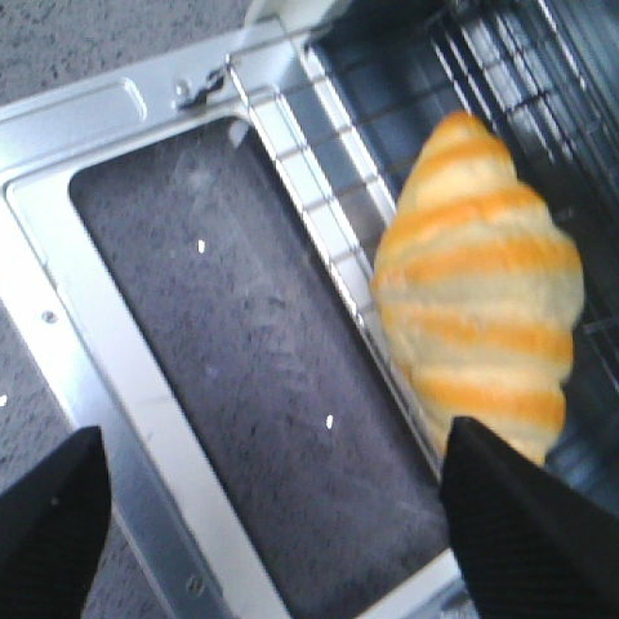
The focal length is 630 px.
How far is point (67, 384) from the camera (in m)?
0.239
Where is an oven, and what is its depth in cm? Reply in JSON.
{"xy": [174, 216], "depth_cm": 30.5}
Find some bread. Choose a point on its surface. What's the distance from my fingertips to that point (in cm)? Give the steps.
Where the fingertips would meet: pixel (288, 467), depth ≈ 11.7 cm
Bread: pixel (479, 280), depth ≈ 21.8 cm
Forward = object depth − fingertip depth = 21.8 − 11.7 = 10.1 cm
Right of the fingertips ≈ 6.6 cm
Down from the fingertips ≈ -3.7 cm
Straight-line distance = √(forward² + right² + down²) = √(10.1² + 6.6² + (-3.7)²) = 12.6 cm
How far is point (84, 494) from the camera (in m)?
0.095
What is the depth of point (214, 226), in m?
0.312
